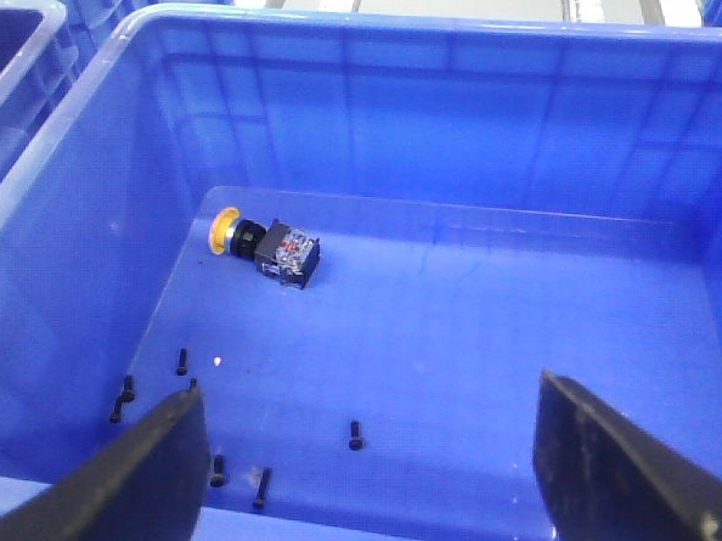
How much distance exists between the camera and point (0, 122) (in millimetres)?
346

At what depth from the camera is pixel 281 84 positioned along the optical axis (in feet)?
1.393

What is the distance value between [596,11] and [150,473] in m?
0.769

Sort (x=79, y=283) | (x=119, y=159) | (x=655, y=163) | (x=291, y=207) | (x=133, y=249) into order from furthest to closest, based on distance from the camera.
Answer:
(x=291, y=207) > (x=655, y=163) > (x=133, y=249) > (x=119, y=159) > (x=79, y=283)

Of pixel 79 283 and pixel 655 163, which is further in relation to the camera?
pixel 655 163

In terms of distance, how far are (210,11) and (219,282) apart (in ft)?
0.625

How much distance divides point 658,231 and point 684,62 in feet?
0.469

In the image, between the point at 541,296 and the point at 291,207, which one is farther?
the point at 291,207

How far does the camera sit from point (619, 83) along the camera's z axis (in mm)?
389

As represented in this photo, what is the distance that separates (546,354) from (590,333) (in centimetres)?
3.6

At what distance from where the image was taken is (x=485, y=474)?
0.367 m

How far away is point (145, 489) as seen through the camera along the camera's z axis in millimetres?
88

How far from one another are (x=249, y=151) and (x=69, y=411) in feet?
0.767

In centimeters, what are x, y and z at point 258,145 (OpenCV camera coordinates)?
(-8.2, -9.9, 47.4)

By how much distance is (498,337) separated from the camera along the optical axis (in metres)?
0.425

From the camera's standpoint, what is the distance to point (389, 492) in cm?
36.3

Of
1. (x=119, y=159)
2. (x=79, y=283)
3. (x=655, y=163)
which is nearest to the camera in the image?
(x=79, y=283)

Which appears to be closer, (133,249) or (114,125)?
(114,125)

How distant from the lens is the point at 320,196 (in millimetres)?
507

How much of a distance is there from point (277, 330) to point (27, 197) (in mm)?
187

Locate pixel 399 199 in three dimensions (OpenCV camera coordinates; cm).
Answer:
(3.2, -5.9, 50.0)

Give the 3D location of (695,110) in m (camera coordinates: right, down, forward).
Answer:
(0.220, -0.106, 0.397)

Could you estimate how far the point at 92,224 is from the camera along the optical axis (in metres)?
0.357
